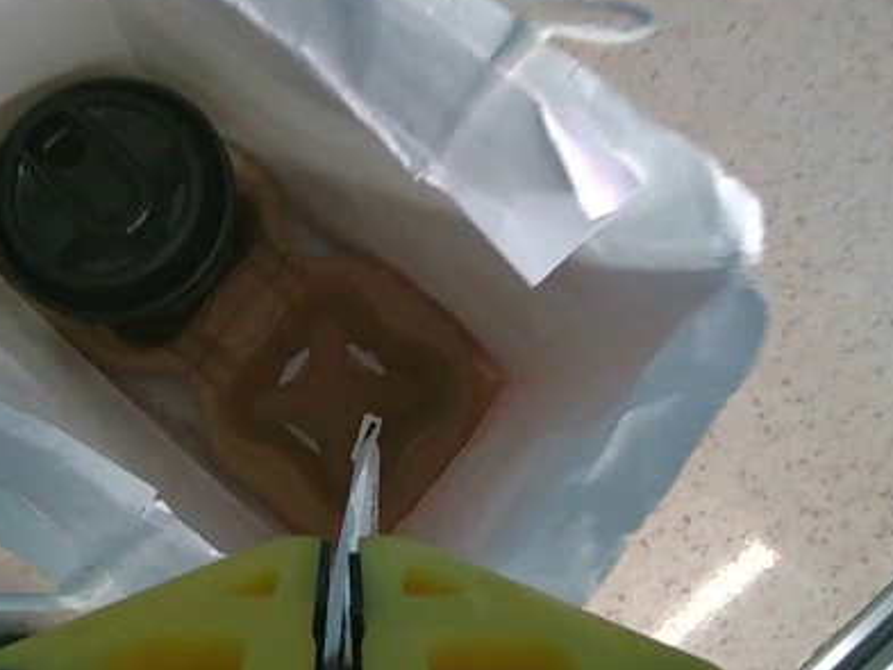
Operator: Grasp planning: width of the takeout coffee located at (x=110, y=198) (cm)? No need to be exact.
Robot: Approx. 9 centimetres.
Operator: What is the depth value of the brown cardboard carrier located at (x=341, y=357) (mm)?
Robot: Approx. 415 millimetres.
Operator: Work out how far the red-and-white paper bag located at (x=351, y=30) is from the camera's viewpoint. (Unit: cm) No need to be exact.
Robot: Approx. 20 centimetres.
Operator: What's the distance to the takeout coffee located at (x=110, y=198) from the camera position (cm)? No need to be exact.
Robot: Approx. 30 centimetres.
